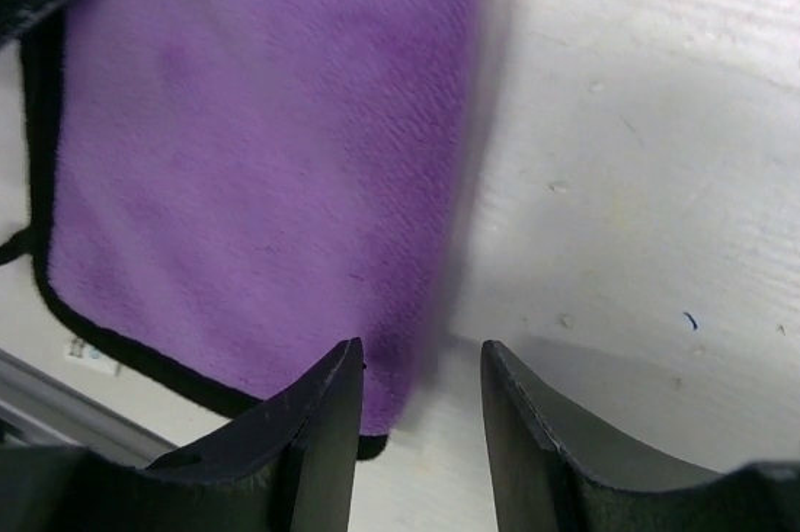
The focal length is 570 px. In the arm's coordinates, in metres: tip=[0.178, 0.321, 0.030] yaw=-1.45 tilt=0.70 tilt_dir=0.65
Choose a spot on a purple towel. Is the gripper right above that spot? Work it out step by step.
Purple towel: pixel (264, 99)
Going straight down, the gripper lands at: (449, 329)
Offset right in the image ≈ -0.042 m
Offset up in the image ≈ 0.064 m
Image right, in the arm's axes = (cos(yaw), sin(yaw)) = (cos(-1.45), sin(-1.45)) = (0.121, -0.993)
Image up, in the arm's axes = (-sin(yaw), cos(yaw)) = (0.993, 0.121)
Move = offset right × image right + offset up × image up = -0.042 × (0.121, -0.993) + 0.064 × (0.993, 0.121) = (0.058, 0.049) m
Target = tip + move = (0.178, 0.321) + (0.058, 0.049) = (0.236, 0.370) m
Distance to move = √(0.058² + 0.049²) = 0.076 m
Lined up (within 0.02 m)? 0.076 ≥ 0.02, so no
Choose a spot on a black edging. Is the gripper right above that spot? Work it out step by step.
Black edging: pixel (44, 44)
Going straight down, the gripper lands at: (449, 329)
Offset right in the image ≈ -0.121 m
Offset up in the image ≈ 0.082 m
Image right, in the arm's axes = (cos(yaw), sin(yaw)) = (cos(-1.45), sin(-1.45)) = (0.121, -0.993)
Image up, in the arm's axes = (-sin(yaw), cos(yaw)) = (0.993, 0.121)
Move = offset right × image right + offset up × image up = -0.121 × (0.121, -0.993) + 0.082 × (0.993, 0.121) = (0.067, 0.130) m
Target = tip + move = (0.178, 0.321) + (0.067, 0.130) = (0.245, 0.451) m
Distance to move = √(0.067² + 0.130²) = 0.146 m
Lined up (within 0.02 m)? 0.146 ≥ 0.02, so no
